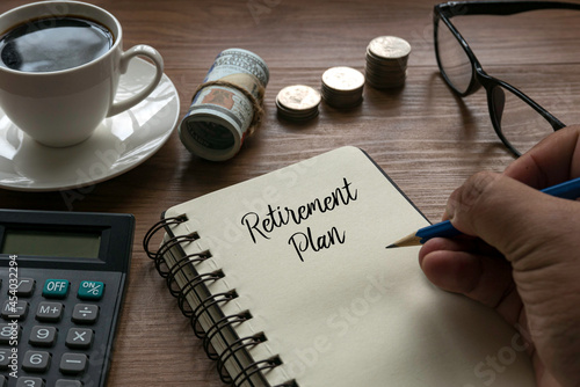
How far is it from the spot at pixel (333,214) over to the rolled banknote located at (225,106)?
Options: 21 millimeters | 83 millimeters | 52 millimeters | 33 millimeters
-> 83 millimeters
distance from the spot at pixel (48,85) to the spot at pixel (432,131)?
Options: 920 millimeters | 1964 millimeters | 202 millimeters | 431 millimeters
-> 202 millimeters
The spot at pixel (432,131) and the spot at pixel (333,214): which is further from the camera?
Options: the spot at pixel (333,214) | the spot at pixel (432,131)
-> the spot at pixel (432,131)
